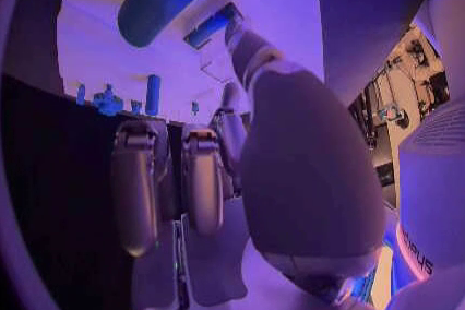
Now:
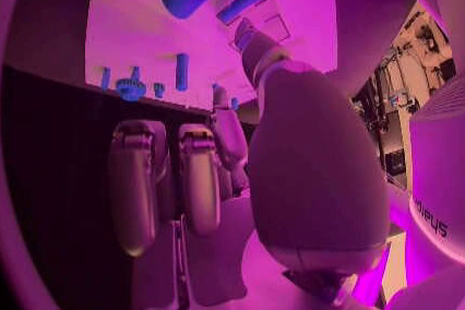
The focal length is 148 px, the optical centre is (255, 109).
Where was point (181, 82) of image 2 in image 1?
[153, 103]
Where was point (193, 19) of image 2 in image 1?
[161, 41]
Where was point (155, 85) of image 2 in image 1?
[132, 101]
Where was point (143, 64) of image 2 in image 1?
[116, 83]
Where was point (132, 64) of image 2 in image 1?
[106, 82]
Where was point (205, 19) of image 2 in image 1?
[174, 41]
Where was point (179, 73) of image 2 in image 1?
[150, 95]
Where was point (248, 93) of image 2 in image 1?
hidden
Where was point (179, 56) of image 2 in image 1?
[150, 77]
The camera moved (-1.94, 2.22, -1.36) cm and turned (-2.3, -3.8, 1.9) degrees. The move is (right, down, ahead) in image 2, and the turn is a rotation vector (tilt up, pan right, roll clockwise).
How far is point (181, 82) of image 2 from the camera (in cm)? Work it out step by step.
Match in image 1: (153, 103)
Lens distortion: too large to triangulate
Depth by eye ≈ 16.6 cm
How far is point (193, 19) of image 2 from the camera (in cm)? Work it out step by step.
Match in image 1: (161, 41)
Lens distortion: too large to triangulate
Depth by eye ≈ 13.7 cm
